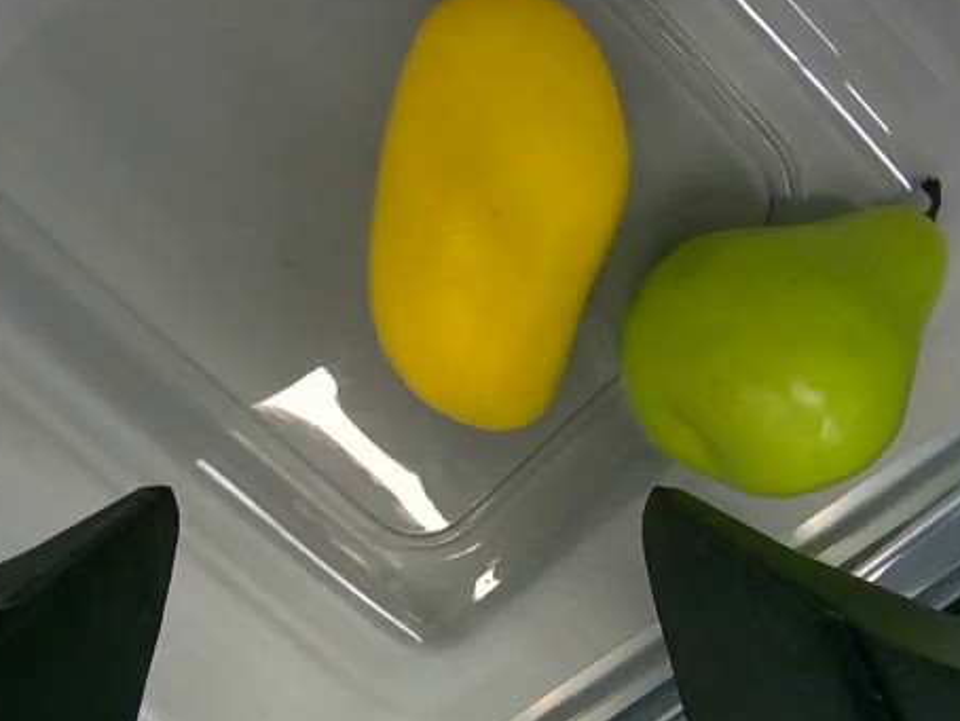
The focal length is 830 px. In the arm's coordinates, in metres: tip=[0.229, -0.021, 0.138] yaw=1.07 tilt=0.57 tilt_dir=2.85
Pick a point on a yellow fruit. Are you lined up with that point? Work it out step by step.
Yellow fruit: at (504, 159)
Going straight down, the gripper lands at: (450, 377)
Error right in the image ≈ 0.014 m
Error up in the image ≈ 0.058 m
Image right, in the arm's axes = (cos(yaw), sin(yaw)) = (cos(1.07), sin(1.07)) = (0.480, 0.877)
Image up, in the arm's axes = (-sin(yaw), cos(yaw)) = (-0.877, 0.480)
Move = error right × image right + error up × image up = 0.014 × (0.480, 0.877) + 0.058 × (-0.877, 0.480) = (-0.044, 0.040) m
Target = tip + move = (0.229, -0.021) + (-0.044, 0.040) = (0.185, 0.019) m
Distance to move = √((-0.044)² + 0.040²) = 0.059 m
Lined up (within 0.02 m)? 0.059 ≥ 0.02, so no
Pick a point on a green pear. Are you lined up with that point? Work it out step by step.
Green pear: at (772, 339)
Going straight down, the gripper lands at: (450, 377)
Error right in the image ≈ 0.078 m
Error up in the image ≈ 0.018 m
Image right, in the arm's axes = (cos(yaw), sin(yaw)) = (cos(1.07), sin(1.07)) = (0.480, 0.877)
Image up, in the arm's axes = (-sin(yaw), cos(yaw)) = (-0.877, 0.480)
Move = error right × image right + error up × image up = 0.078 × (0.480, 0.877) + 0.018 × (-0.877, 0.480) = (0.022, 0.077) m
Target = tip + move = (0.229, -0.021) + (0.022, 0.077) = (0.251, 0.056) m
Distance to move = √(0.022² + 0.077²) = 0.080 m
Lined up (within 0.02 m)? 0.080 ≥ 0.02, so no
